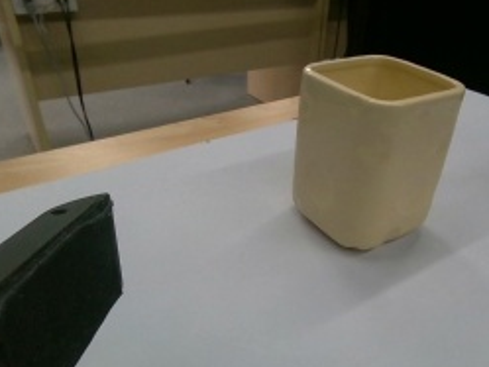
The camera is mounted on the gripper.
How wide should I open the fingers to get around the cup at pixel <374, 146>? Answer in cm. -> 10.0 cm
